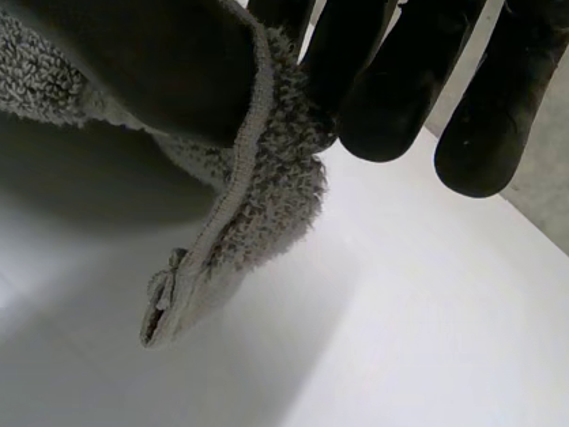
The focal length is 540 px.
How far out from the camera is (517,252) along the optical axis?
52.0 centimetres

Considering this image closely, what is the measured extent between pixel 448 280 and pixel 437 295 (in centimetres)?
3.2

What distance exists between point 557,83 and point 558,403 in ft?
1.22

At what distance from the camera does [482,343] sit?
338 mm

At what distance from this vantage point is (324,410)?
0.22 m

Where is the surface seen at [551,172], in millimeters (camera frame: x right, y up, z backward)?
(314, 49, -613)

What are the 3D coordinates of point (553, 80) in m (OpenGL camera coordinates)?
(0.300, 0.148, -0.580)

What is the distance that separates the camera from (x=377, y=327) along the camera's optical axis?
279mm

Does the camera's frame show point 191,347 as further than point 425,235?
No

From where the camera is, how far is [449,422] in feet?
0.86

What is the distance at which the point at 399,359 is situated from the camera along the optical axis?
271mm

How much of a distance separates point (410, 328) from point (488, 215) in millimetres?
284

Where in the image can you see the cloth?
[268,191]

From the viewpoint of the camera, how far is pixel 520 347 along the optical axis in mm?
372

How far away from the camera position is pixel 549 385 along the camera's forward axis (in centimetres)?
36.2

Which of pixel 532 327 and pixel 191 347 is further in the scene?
pixel 532 327

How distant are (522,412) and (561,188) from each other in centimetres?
38.2
